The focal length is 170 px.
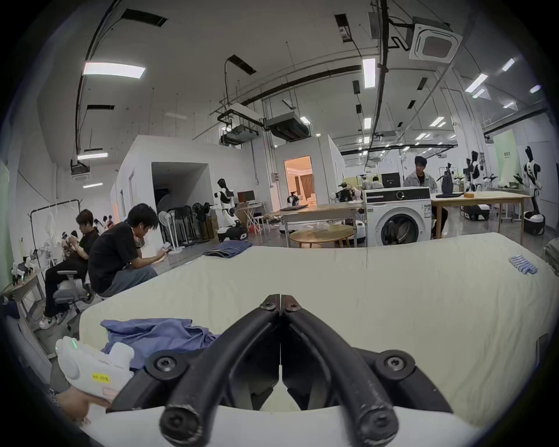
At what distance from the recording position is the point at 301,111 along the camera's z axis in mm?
7115

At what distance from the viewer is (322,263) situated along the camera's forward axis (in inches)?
28.88

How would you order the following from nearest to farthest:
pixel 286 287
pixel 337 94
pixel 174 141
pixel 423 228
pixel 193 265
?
pixel 286 287
pixel 193 265
pixel 423 228
pixel 174 141
pixel 337 94

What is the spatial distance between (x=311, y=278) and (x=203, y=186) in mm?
5262

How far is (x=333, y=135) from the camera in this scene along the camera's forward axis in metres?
7.920

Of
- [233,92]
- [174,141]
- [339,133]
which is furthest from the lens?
[339,133]

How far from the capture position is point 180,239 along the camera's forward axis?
440.5 cm

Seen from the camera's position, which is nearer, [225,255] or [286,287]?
[286,287]

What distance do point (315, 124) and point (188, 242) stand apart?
27.844 feet

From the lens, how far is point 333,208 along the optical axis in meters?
1.405

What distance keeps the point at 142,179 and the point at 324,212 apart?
3957 millimetres

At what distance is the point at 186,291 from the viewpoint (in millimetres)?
584

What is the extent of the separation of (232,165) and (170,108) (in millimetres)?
3802

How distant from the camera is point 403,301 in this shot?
0.350m

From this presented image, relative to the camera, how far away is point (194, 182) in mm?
5094

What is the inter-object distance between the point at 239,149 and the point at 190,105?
9.697 feet

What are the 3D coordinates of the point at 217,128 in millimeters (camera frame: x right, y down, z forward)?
(-2908, -4516, 6659)

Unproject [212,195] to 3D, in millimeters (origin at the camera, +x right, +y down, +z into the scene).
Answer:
(-2081, -865, 4880)

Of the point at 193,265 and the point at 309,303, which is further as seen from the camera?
the point at 193,265

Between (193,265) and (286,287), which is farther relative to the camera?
(193,265)

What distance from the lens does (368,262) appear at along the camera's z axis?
25.61 inches

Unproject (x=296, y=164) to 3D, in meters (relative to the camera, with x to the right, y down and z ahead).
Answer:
(0.695, -2.447, 6.527)

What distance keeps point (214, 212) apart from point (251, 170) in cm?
248.4
